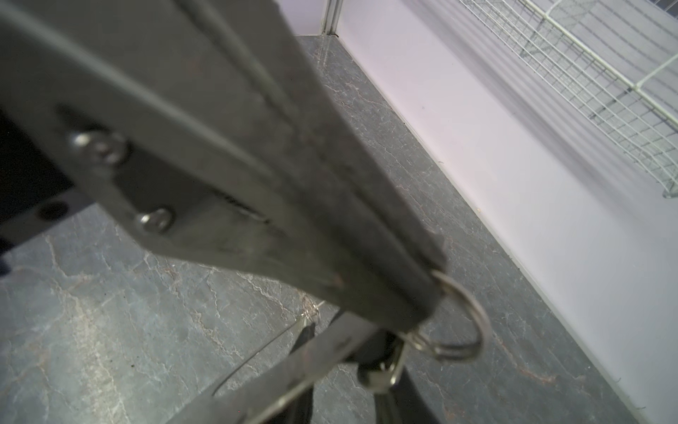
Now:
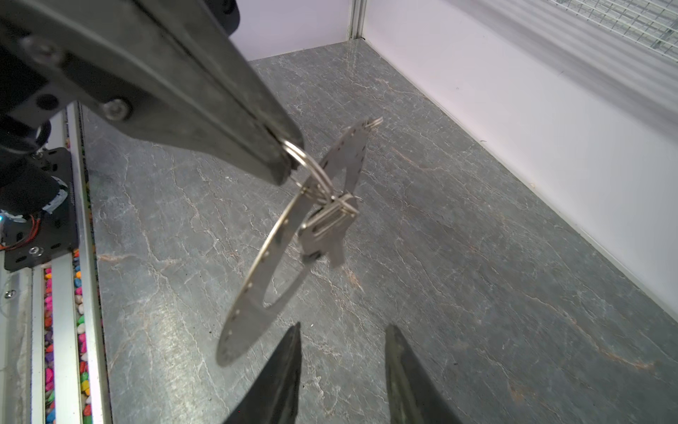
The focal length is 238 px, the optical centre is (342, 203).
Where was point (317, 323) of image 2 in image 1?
[263, 350]
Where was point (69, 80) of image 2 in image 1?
moved
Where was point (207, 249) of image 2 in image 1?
[136, 263]
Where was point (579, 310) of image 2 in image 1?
[505, 331]
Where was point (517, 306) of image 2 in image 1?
[456, 328]
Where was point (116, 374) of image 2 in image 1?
out of view
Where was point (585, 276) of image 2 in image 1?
[512, 299]
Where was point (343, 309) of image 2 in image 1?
[292, 334]
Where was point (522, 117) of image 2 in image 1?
[476, 147]
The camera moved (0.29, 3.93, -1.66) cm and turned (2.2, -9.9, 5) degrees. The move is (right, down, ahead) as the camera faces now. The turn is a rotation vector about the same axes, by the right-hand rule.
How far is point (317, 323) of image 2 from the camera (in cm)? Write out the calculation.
Same point in image 1: (263, 350)
Lens distortion: small, but non-square pixels can throw off triangulation
Estimated depth ≈ 31.4 cm
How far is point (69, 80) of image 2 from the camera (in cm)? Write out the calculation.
Same point in image 1: it moved, so can't triangulate
Estimated depth ≈ 6.7 cm
